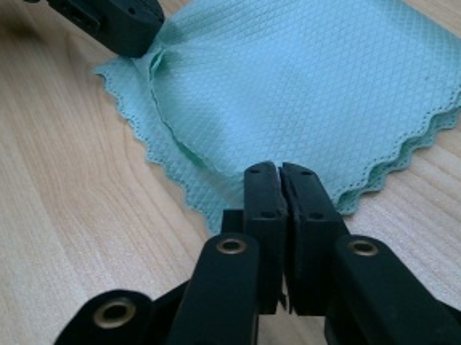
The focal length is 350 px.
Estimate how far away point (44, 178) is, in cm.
14.1
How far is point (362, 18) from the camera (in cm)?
14.9
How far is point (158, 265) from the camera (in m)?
0.118
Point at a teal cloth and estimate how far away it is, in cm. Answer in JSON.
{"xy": [315, 79], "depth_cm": 14.5}
